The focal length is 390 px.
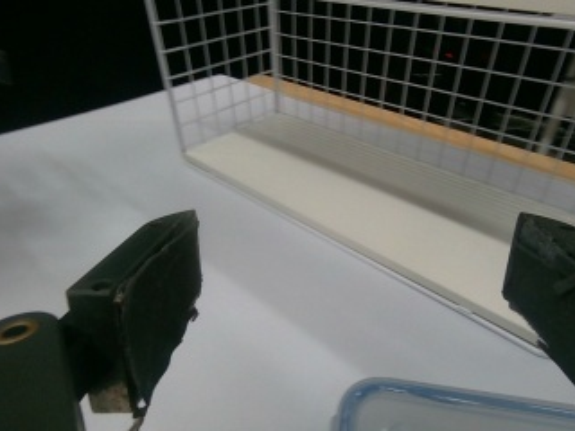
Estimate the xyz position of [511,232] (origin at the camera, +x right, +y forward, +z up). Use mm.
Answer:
(187, 313, -14)

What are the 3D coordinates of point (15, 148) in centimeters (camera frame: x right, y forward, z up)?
(-33.6, 50.5, 8.4)

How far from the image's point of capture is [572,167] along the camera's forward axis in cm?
41.5

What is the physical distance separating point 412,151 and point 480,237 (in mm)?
158

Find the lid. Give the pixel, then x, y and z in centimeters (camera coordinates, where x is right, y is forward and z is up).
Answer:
[473,408], at (10.6, 21.4, -11.0)

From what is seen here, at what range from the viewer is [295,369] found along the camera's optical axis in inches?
9.50

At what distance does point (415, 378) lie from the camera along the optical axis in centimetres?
23.1

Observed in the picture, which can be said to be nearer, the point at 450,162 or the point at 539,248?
the point at 539,248

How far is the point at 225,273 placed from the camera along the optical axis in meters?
0.311

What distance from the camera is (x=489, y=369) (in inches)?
9.15

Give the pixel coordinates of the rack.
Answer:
(473, 88)

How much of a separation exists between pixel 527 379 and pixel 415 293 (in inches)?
3.46

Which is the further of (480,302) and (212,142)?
(212,142)

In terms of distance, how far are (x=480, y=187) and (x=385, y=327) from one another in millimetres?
193

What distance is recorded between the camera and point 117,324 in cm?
6.3

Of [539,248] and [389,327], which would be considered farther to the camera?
[389,327]

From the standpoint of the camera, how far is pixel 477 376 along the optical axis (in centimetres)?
22.9

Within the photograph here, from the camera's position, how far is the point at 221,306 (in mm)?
285

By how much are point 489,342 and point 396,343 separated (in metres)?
0.062
